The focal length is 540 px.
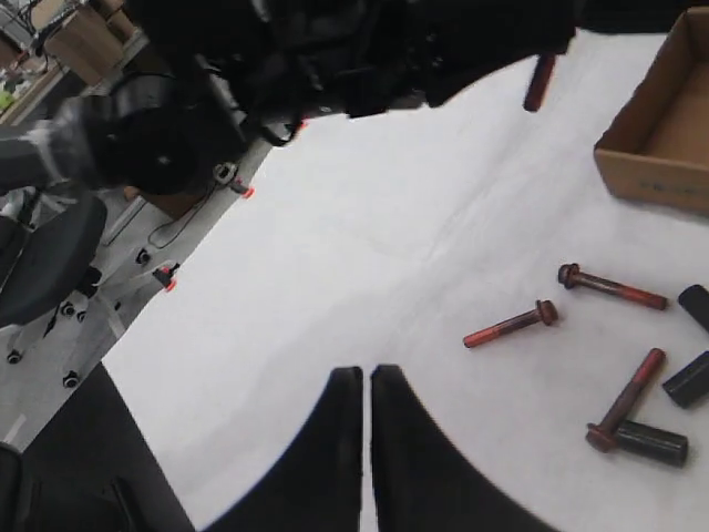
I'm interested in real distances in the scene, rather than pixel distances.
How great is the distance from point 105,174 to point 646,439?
345mm

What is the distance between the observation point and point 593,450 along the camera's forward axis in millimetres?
344

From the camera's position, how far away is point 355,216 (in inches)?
24.39

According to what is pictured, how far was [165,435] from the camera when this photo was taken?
59.3 centimetres

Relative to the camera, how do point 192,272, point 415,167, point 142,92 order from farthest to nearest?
point 192,272
point 415,167
point 142,92

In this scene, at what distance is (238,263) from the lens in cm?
70.8

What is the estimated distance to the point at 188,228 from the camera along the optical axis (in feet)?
8.469

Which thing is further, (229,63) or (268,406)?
(268,406)

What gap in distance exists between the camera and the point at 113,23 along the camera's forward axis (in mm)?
2188

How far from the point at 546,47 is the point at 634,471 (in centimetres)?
25.0

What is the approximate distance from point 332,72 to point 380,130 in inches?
16.78

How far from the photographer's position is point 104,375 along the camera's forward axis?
0.741m

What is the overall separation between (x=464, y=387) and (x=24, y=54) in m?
3.437

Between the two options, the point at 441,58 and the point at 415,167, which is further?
the point at 415,167

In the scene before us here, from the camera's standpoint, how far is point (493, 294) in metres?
0.452

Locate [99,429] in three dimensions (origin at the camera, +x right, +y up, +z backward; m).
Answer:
(-0.321, -0.228, -0.674)

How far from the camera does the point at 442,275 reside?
49.6 cm

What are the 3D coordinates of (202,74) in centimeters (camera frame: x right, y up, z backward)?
(-8.0, 8.6, -27.7)

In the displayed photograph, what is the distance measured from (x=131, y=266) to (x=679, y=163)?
271.6cm

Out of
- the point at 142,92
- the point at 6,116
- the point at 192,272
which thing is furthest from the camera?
the point at 6,116

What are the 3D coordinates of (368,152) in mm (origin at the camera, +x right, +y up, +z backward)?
(10, 114, -677)

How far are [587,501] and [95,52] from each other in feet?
7.458

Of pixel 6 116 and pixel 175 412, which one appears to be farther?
pixel 6 116
